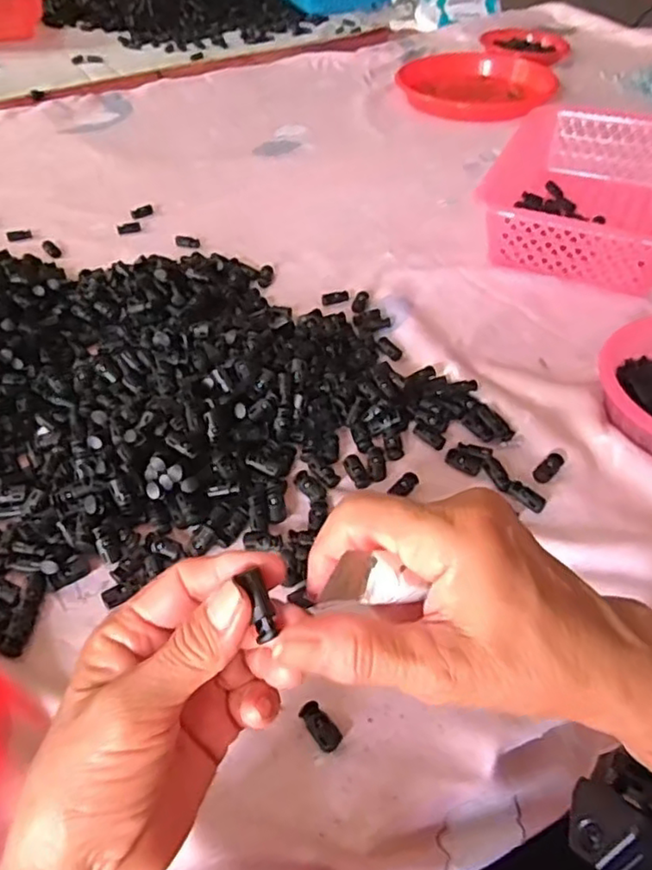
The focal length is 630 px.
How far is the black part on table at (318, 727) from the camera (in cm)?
35.4
